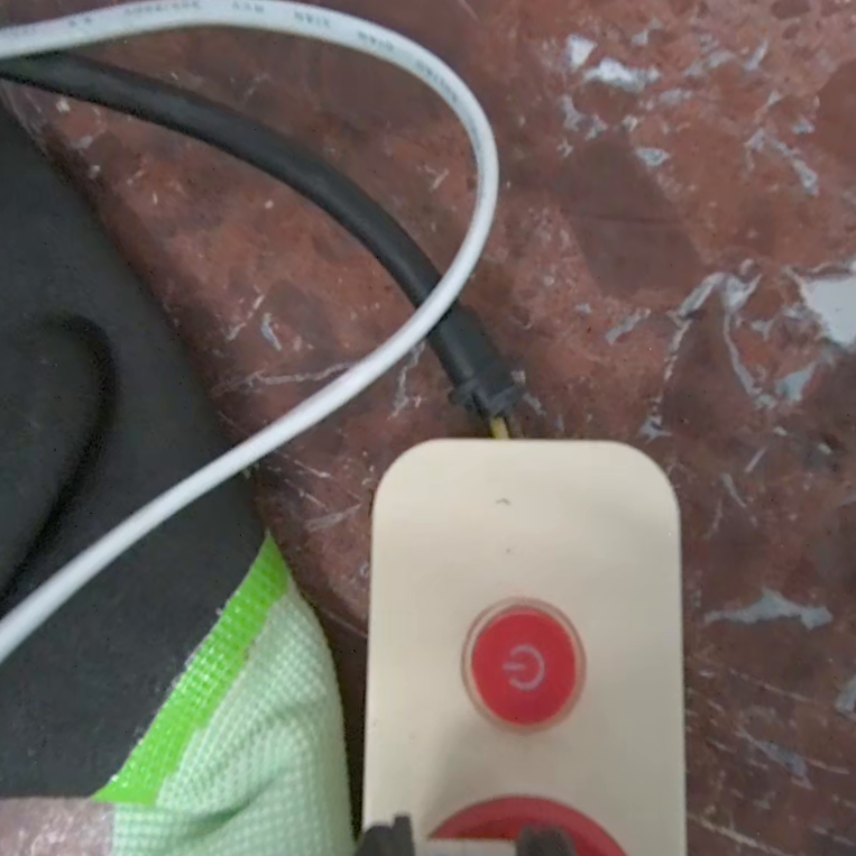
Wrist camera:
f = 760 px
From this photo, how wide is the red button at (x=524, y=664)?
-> 17 mm.
